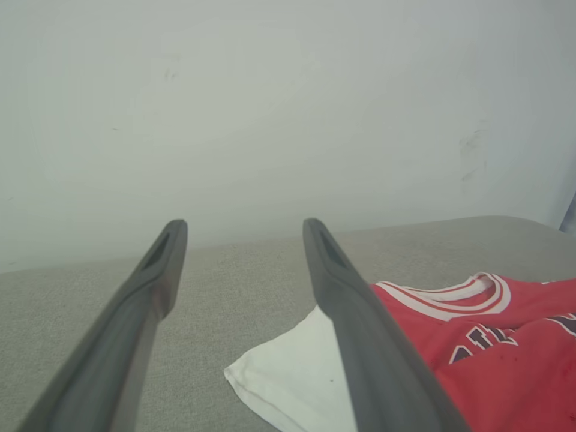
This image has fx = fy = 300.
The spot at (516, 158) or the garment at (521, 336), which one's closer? the garment at (521, 336)
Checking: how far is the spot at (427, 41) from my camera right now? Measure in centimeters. 63.2 cm
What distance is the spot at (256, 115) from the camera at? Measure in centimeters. 56.8 cm
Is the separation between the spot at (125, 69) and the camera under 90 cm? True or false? true
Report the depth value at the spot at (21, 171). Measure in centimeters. 46.2 cm
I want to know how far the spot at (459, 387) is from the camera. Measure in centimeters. 22.0 cm
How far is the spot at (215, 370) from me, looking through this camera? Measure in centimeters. 25.0 cm
